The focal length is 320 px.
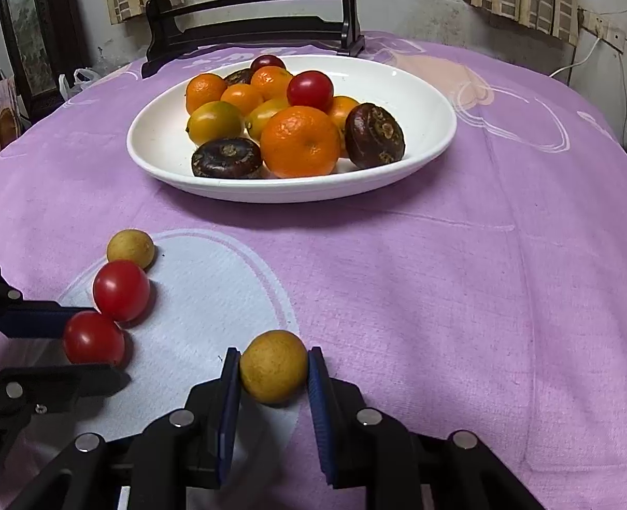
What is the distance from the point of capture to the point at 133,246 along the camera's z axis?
14.8 cm

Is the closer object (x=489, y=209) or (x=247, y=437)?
(x=247, y=437)

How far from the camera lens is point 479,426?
10.2cm

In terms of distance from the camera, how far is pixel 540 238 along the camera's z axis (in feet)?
0.544

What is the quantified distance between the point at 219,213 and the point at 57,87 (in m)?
1.604

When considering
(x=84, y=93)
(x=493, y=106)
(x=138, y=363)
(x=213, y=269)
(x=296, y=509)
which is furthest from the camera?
(x=84, y=93)

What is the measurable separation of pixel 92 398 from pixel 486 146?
0.325 metres

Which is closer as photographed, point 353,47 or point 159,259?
point 159,259

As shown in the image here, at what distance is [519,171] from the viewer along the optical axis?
211 millimetres

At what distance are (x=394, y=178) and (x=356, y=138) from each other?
32 mm

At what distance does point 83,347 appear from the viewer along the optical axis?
0.103 meters

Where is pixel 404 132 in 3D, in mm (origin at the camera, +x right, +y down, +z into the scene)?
(75, -99, 238)

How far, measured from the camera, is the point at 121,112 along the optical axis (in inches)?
12.40

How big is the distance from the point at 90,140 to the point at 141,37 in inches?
48.30

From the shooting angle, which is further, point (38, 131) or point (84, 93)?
point (84, 93)

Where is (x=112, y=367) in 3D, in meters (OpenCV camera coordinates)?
(-0.082, 0.046, 0.106)

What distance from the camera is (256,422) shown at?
0.111 m

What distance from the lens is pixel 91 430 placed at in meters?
0.101

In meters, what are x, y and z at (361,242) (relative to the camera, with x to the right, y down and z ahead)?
(0.026, -0.007, 0.170)

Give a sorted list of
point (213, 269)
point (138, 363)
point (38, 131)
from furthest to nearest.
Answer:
point (38, 131) > point (213, 269) > point (138, 363)

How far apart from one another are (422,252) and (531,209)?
0.331 feet

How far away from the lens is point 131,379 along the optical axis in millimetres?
120
